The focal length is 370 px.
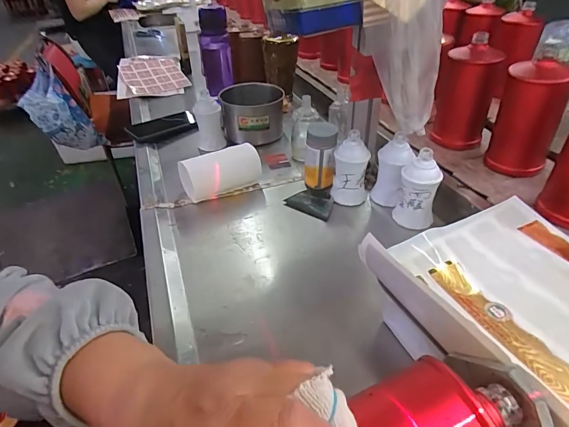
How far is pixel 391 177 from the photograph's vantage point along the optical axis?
57.9 centimetres

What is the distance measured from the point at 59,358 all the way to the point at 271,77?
853mm

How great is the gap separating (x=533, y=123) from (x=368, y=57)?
0.28 m

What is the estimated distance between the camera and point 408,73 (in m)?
0.47

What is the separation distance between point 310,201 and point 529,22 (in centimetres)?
63.9

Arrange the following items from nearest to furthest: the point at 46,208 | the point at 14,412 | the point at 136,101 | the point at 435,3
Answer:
the point at 14,412
the point at 435,3
the point at 136,101
the point at 46,208

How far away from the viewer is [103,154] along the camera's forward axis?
1950 mm

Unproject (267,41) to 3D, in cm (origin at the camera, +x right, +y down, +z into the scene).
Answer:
(-4.1, -41.8, 88.1)

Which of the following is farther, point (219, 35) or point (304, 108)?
point (219, 35)

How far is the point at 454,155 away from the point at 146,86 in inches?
32.48

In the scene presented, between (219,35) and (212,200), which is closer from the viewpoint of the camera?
(212,200)

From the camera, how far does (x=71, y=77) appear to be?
1.55 m

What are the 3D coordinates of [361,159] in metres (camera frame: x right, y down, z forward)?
(0.119, -0.084, 0.568)

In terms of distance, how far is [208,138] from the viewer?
0.76 m

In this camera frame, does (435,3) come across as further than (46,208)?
No

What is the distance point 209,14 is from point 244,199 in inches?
19.27

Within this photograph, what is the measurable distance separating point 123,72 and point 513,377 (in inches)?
45.44

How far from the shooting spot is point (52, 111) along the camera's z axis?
1.17 m

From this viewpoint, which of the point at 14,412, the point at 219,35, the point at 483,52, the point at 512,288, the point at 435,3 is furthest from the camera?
the point at 219,35

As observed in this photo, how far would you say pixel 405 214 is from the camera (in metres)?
0.56

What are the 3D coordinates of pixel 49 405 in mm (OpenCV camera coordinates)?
(-149, 121, 232)

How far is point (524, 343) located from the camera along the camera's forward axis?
0.35 meters

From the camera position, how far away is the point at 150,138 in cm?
79.3
